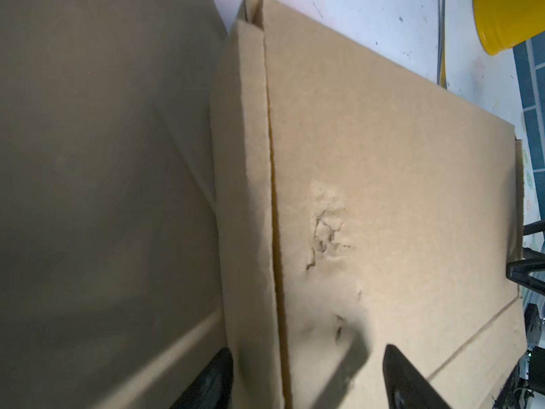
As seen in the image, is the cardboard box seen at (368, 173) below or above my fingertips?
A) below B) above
B

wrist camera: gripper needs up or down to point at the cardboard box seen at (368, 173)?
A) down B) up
B

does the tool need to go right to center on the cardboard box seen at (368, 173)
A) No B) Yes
B

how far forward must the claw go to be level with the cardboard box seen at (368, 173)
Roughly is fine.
4 centimetres

